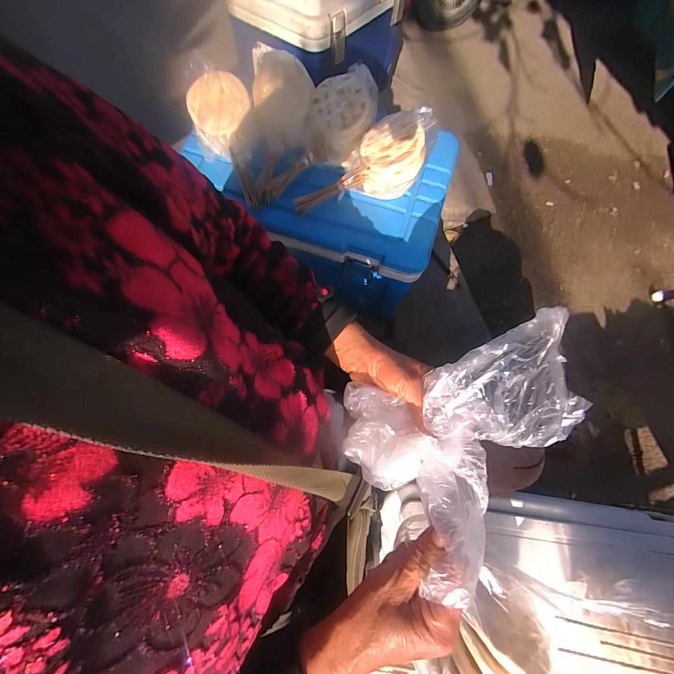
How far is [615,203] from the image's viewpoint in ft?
4.192

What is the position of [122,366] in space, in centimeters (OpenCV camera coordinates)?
(-9.9, 1.4, 14.0)

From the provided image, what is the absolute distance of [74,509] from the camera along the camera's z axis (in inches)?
4.58

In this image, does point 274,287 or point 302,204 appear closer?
point 274,287

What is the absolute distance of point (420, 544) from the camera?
231 millimetres

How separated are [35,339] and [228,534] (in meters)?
0.146

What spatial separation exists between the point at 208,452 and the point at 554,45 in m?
2.423

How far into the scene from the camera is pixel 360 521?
39.2 centimetres

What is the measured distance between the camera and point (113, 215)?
14.1 centimetres

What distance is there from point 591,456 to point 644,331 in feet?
1.674

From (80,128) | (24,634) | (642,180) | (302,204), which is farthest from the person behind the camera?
(642,180)

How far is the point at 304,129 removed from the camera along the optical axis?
0.582 m

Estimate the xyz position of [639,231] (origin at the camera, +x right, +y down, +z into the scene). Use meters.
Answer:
(1.238, -0.432, 1.242)

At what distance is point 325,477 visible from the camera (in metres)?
0.260

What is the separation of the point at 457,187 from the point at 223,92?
0.969 metres

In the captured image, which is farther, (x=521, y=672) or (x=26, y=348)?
(x=521, y=672)

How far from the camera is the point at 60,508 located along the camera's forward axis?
0.373ft

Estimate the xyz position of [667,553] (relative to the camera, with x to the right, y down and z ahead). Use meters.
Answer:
(0.493, 0.323, 0.453)

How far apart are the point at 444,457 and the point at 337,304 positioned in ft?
0.601

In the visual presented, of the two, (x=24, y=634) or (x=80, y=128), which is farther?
(x=80, y=128)

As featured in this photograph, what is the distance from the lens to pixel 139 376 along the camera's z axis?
144 millimetres

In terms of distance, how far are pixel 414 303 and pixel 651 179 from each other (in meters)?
1.254

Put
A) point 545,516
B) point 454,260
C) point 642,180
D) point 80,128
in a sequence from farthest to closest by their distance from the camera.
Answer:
point 642,180 > point 454,260 > point 545,516 > point 80,128
